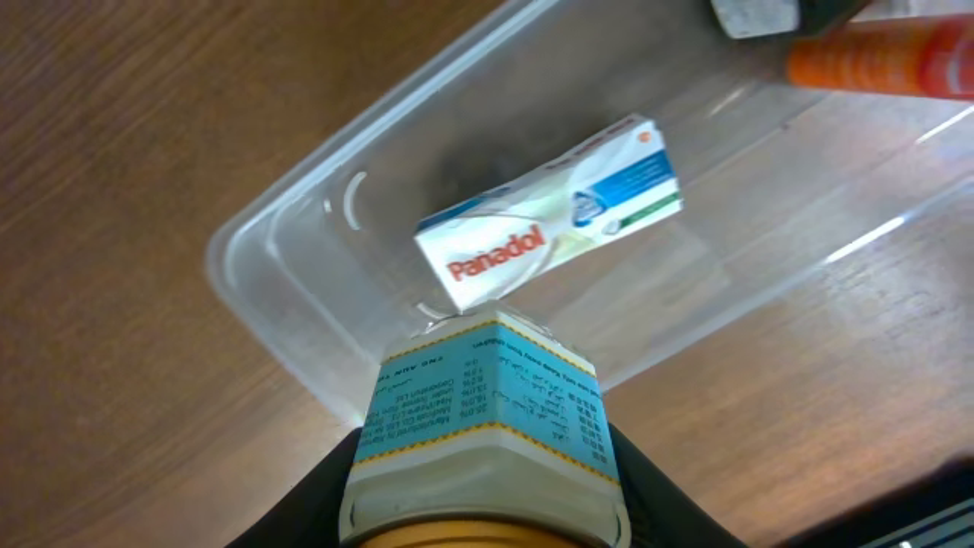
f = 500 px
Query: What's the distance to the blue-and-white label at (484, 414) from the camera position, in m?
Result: roughly 0.071 meters
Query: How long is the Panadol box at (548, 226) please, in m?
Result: roughly 0.121 meters
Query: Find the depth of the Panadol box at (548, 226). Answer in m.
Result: roughly 0.232 meters
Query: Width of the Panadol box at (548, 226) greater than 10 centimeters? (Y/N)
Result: N
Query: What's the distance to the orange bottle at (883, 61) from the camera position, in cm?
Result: roughly 18.5 centimeters
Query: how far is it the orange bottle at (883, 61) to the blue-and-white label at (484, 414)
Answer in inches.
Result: roughly 8.4 inches
